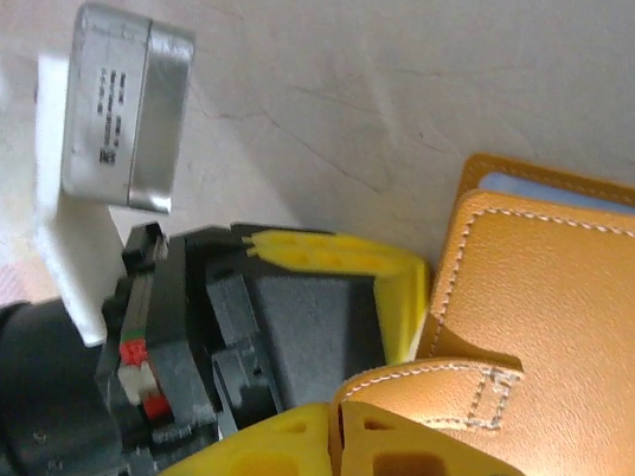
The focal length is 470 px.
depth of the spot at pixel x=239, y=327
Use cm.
Approx. 13.0 cm.

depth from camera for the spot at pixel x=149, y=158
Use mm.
Approx. 108 mm.

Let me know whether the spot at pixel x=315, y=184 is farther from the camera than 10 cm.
Yes.

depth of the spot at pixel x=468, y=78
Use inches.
Approx. 5.6 in.

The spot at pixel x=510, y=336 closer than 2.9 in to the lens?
No.

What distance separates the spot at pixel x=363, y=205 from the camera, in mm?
Approx. 177 mm.

